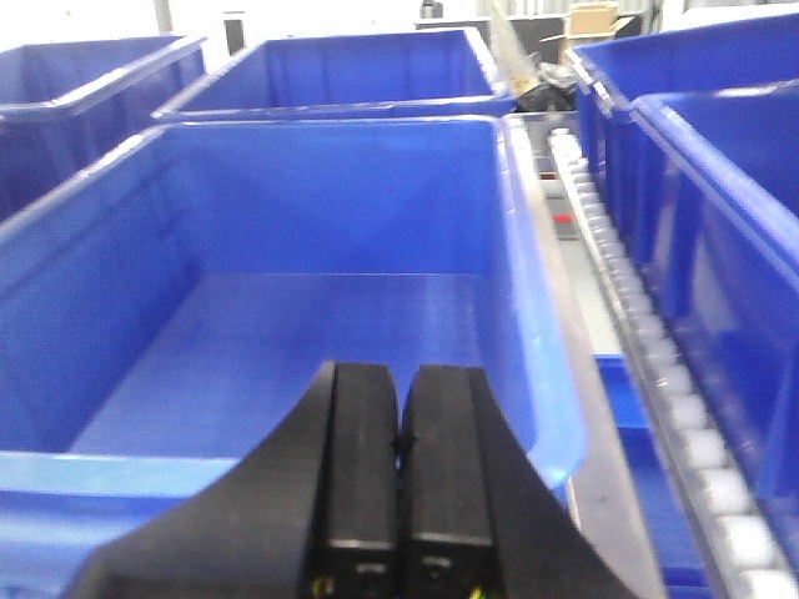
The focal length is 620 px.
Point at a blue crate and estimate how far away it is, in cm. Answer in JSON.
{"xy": [417, 74], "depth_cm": 101.4}
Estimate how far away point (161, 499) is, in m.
0.195
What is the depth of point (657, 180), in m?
0.560
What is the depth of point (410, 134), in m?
0.557
